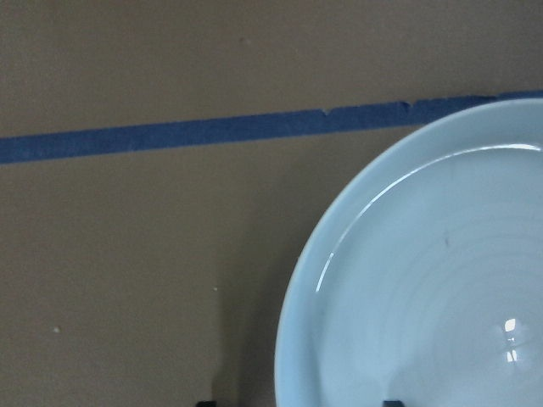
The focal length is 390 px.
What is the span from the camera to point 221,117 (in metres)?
0.153

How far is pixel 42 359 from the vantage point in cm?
15.0

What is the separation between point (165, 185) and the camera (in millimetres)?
152

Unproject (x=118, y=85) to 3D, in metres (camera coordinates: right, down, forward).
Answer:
(-0.059, -0.046, 0.151)

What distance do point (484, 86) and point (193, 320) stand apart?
0.149 meters

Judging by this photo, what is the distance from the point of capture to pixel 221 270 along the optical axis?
0.154 m

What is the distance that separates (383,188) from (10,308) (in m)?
0.149

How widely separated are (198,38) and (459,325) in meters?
0.150

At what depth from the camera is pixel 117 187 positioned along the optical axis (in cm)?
15.1

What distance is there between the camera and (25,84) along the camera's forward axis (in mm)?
149

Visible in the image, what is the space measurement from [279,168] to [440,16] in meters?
0.089

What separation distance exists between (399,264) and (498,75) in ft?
0.287

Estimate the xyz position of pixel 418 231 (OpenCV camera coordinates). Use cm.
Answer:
(5.6, 1.0, 15.1)

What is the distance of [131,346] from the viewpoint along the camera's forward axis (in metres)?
0.152

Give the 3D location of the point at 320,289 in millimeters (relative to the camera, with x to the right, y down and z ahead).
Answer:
(18, 32, 150)

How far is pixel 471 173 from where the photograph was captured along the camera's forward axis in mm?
150

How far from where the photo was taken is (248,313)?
0.154 meters

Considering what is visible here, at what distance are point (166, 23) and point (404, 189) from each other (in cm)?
11.1
